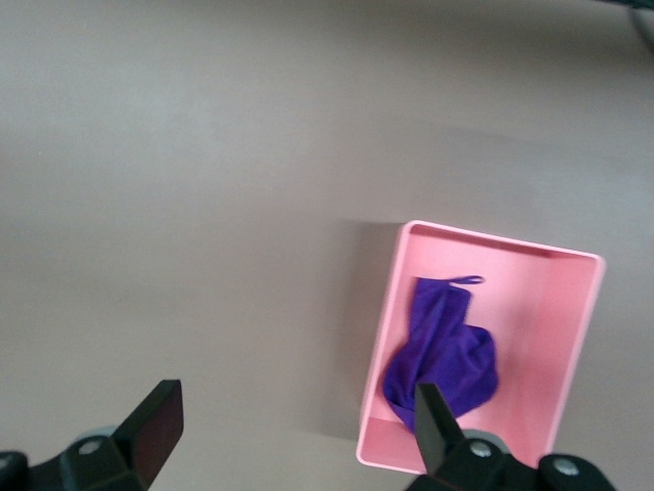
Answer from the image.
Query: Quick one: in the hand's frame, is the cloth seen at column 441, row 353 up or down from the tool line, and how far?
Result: down 140mm
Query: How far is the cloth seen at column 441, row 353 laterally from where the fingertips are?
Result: right 176mm
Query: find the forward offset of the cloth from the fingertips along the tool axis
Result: 390mm
